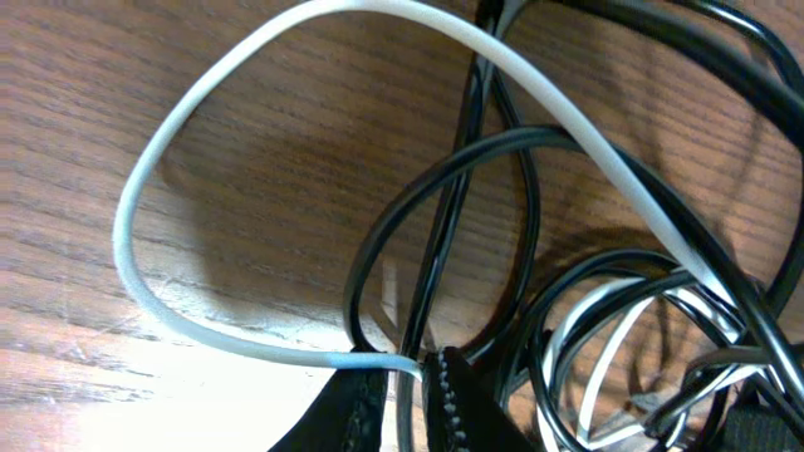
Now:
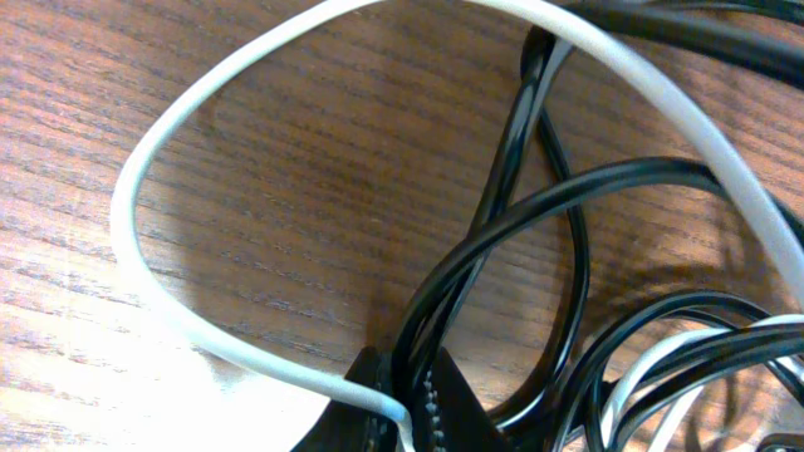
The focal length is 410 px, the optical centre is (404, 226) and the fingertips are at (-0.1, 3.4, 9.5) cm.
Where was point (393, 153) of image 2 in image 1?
[357, 131]
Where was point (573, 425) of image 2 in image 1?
[519, 367]
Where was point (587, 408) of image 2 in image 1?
[530, 354]
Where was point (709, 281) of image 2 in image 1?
[634, 241]
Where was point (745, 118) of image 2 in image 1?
[658, 102]
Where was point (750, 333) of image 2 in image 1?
[661, 280]
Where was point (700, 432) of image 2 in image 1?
[640, 378]
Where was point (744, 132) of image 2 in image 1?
[657, 113]
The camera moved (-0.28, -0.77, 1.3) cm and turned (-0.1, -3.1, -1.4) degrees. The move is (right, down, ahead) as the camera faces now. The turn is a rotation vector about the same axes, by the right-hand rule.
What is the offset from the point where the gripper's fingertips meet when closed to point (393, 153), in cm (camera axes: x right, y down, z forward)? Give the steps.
Match in image 1: (357, 131)
Lens distortion: small
Corrected for the turn = (357, 131) rotated by (0.1, 3.1, 1.4) degrees = (382, 130)
Disparity in y = 130 - 153 = -23 px
Pixels from centre = 130 - 226 = -96 px
Depth = (focal length · move down - pixels from centre · move ahead) / disparity = (410 · (-0.77) - (-96) · 1.3) / (-23) = (-315.7 - (-124.8)) / (-23) = -190.9 / (-23) = 8.3 cm
Right of the camera = (x - centre x) · depth / focal length = (393 - 404) · 8.3 / 410 = -0.2 cm
Down from the camera = (y - centre y) · depth / focal length = (153 - 226) · 8.3 / 410 = -1.5 cm
Offset = (right, down, depth) - fingertips = (-0.2, -1.5, 8.3) - (-0.1, 3.4, 9.5) = (-0.1, -4.9, -1.2) cm
Between the fingers? no
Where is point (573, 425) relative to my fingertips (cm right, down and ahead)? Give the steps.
Match in image 1: (519, 367)
Lens distortion: small
Corrected for the turn = (519, 367) rotated by (0.1, 3.1, 1.4) degrees = (540, 372)
Disparity in y = 372 - 425 = -53 px
Pixels from centre = 372 - 226 = 146 px
Depth = (focal length · move down - pixels from centre · move ahead) / disparity = (410 · (-0.77) - 146 · 1.3) / (-53) = (-315.7 - 189.8) / (-53) = -505.5 / (-53) = 9.5 cm
Right of the camera = (x - centre x) · depth / focal length = (573 - 404) · 9.5 / 410 = 3.9 cm
Down from the camera = (y - centre y) · depth / focal length = (425 - 226) · 9.5 / 410 = 4.6 cm
Offset = (right, down, depth) - fingertips = (3.9, 4.6, 9.5) - (-0.1, 3.4, 9.5) = (4.0, 1.2, 0.0) cm
Between the fingers? maybe
